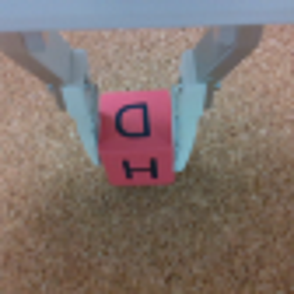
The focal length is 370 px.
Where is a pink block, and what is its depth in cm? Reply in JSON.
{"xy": [134, 148], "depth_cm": 16.3}
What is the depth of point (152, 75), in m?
0.233
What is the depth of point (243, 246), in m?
0.174
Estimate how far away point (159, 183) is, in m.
0.190
